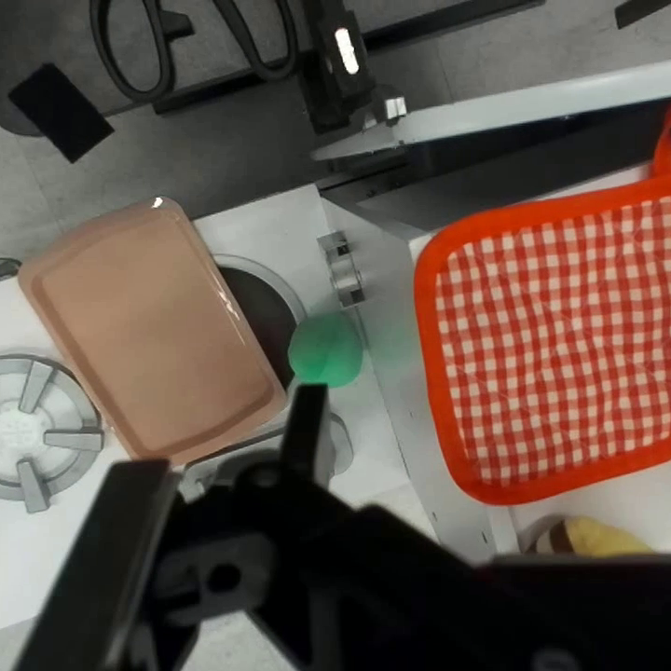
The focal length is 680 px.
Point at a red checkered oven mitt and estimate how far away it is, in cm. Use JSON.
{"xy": [563, 340], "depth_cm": 24.6}
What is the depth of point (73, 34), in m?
0.311
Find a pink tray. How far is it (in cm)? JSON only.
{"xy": [155, 326], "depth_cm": 59.0}
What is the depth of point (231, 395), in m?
0.614
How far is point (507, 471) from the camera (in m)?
0.248
